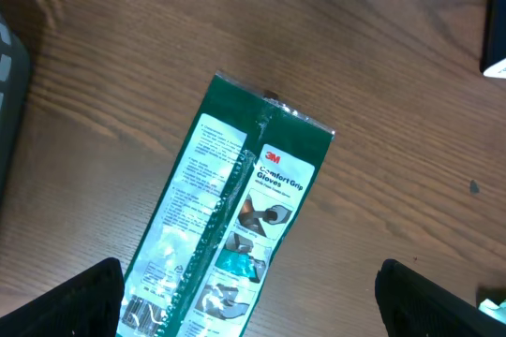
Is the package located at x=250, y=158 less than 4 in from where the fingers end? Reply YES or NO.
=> NO
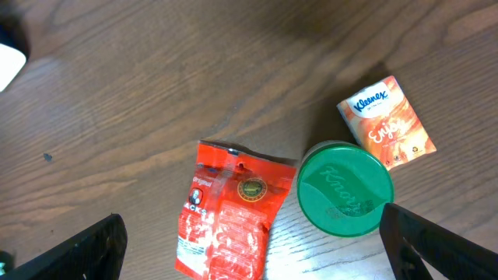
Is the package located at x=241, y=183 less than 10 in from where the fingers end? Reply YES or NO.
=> YES
